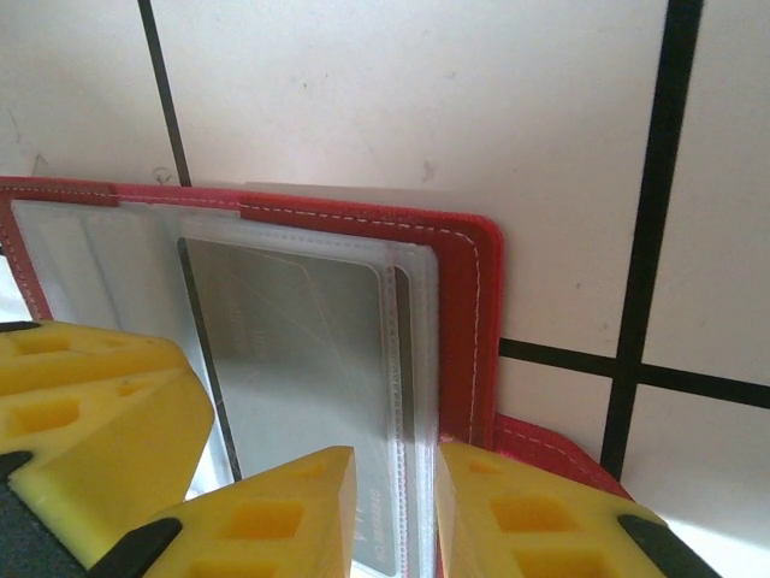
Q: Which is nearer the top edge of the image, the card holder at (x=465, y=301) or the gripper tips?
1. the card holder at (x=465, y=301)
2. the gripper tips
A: 1
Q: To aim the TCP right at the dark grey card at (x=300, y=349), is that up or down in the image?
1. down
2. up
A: 2
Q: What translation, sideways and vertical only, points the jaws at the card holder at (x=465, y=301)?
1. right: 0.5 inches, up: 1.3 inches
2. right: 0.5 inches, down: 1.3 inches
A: 1
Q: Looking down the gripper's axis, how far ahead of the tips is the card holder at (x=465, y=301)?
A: 0.4 inches.
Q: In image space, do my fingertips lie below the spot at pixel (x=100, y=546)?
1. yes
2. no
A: 2
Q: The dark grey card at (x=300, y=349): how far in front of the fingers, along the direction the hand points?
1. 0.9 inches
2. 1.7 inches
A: 1
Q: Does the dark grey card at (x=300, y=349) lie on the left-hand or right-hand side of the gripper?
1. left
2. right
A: 1
